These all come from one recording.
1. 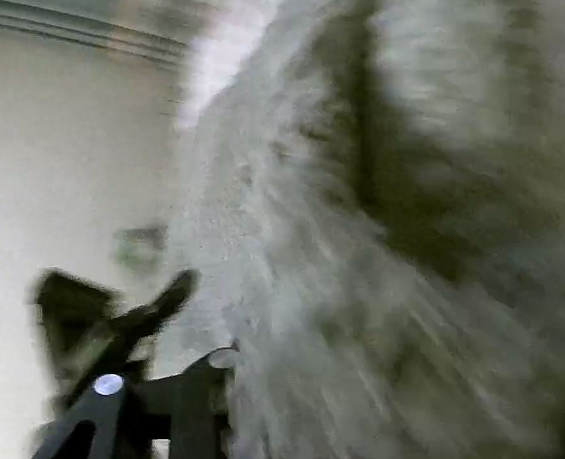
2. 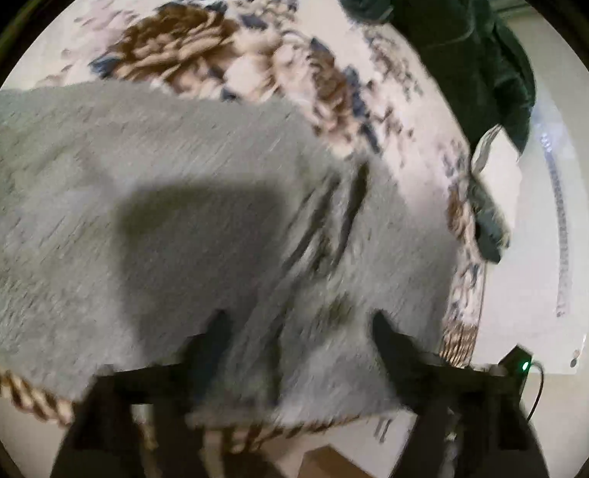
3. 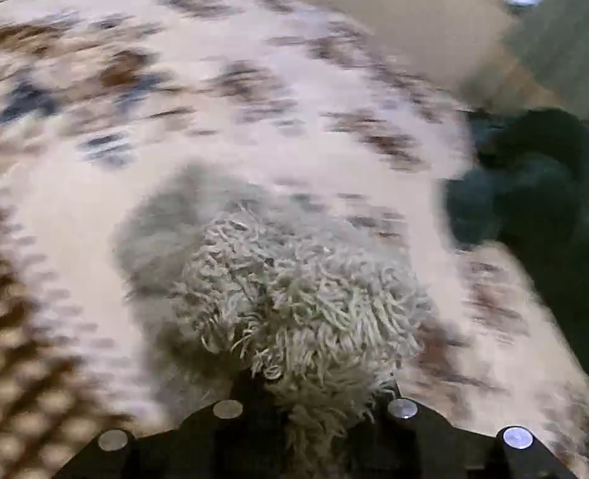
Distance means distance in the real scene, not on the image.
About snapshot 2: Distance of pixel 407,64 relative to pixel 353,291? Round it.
A string stretched from pixel 353,291 to pixel 407,64 would measure 2 feet.
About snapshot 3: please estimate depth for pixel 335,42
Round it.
Pixel 335,42 is at a depth of 4 feet.
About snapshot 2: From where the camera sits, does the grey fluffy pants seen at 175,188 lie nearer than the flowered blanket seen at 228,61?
Yes.
